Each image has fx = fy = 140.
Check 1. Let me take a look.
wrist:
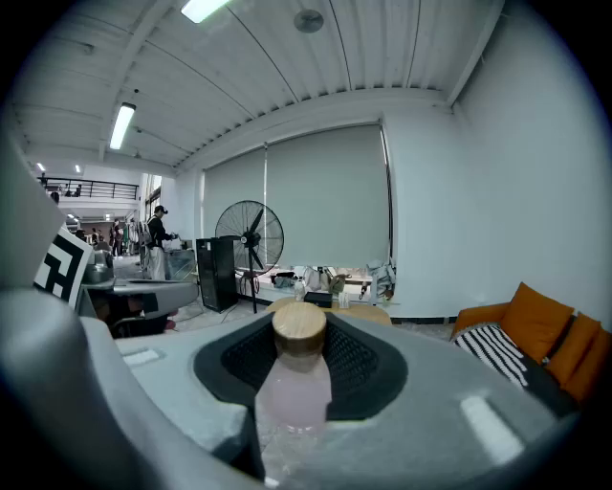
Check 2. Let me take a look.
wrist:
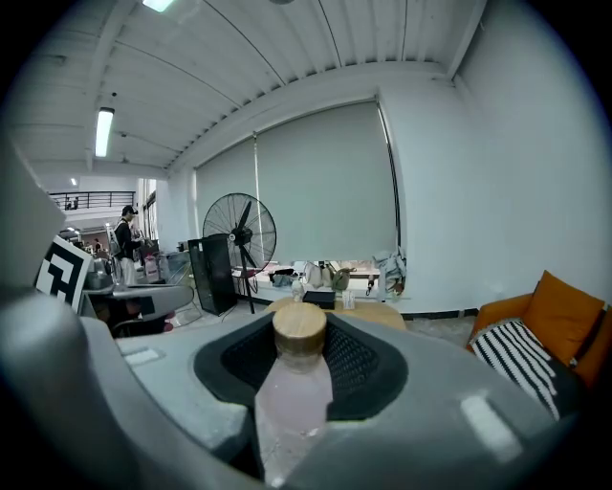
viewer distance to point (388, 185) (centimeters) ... 137
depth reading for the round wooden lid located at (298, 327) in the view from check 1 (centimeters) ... 9
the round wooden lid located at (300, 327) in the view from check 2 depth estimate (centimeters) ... 9
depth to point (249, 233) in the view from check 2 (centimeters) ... 134
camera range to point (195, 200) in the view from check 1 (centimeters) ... 254
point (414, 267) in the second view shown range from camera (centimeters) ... 118
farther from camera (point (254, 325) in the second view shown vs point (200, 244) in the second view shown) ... point (200, 244) in the second view shown
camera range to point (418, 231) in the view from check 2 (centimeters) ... 113
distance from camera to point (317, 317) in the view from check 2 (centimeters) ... 9
